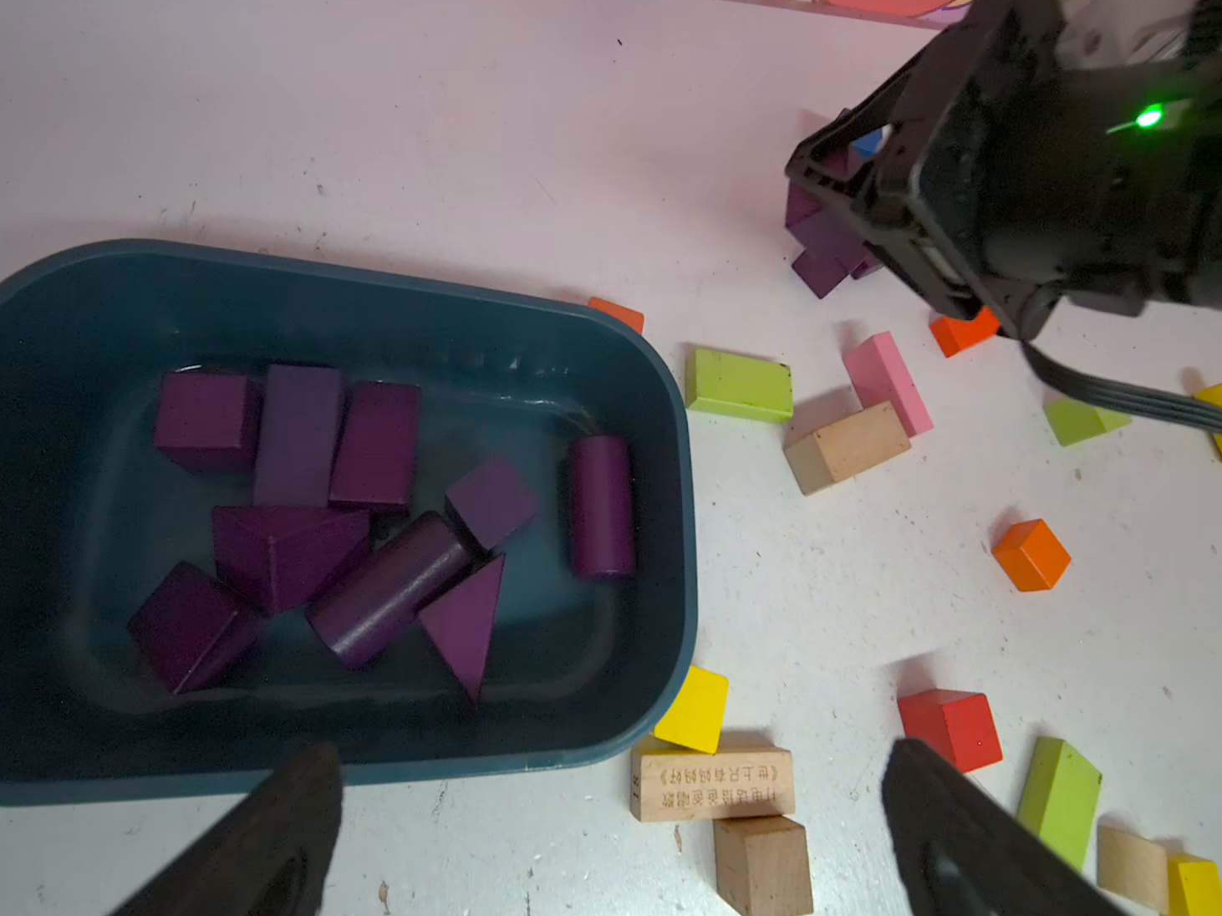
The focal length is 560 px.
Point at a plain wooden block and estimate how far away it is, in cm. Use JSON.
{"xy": [761, 847], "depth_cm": 23.0}
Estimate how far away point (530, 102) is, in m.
0.34
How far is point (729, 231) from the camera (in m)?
0.36
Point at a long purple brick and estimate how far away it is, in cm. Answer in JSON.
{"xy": [371, 477], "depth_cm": 23.3}
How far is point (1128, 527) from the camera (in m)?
0.39
